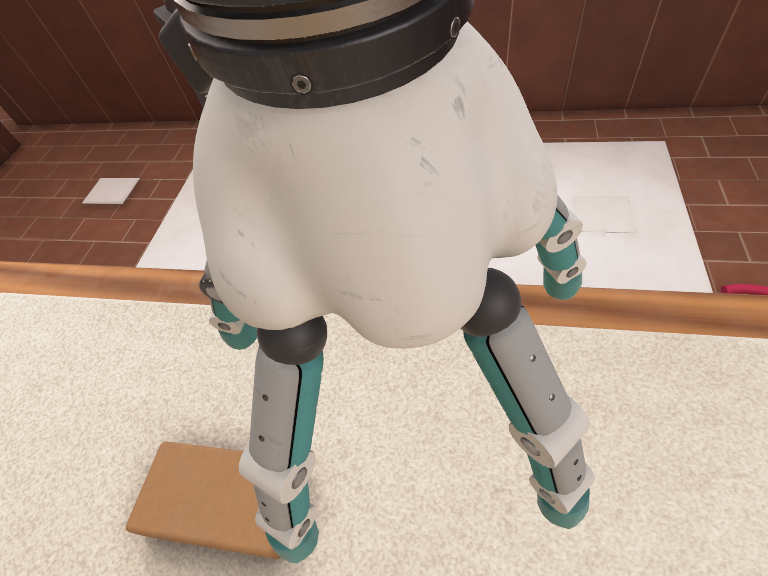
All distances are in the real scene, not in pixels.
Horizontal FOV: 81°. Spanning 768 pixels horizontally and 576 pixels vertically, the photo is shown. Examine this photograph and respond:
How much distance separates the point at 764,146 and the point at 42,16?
9.390 ft

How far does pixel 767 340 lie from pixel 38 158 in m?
2.783

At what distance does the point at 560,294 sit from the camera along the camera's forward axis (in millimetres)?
228

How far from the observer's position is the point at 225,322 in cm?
21.8

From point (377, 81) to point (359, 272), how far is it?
0.037 meters

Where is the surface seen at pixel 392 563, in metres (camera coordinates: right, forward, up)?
(0.007, 0.385, -0.235)

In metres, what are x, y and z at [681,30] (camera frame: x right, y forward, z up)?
(1.033, 1.570, 0.894)

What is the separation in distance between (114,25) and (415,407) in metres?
2.178

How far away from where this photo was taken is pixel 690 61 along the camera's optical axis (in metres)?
1.648

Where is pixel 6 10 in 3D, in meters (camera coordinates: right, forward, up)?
(-1.574, 1.886, 1.157)

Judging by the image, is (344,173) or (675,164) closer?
(344,173)

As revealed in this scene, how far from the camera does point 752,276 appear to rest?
1320mm

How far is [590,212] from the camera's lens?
1.530 m

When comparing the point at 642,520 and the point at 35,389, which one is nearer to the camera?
the point at 642,520

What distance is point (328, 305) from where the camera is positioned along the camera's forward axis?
11.0 centimetres

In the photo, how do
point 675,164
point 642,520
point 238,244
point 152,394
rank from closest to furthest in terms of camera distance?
point 238,244
point 642,520
point 152,394
point 675,164

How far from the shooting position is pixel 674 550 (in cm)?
36.5

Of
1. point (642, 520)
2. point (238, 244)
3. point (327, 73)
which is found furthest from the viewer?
point (642, 520)

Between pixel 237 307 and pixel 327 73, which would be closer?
pixel 327 73

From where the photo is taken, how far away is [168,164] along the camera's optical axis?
202.5cm

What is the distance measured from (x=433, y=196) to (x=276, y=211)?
0.116 feet

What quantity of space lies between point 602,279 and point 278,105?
1.457 meters

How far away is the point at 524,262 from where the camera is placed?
1448mm
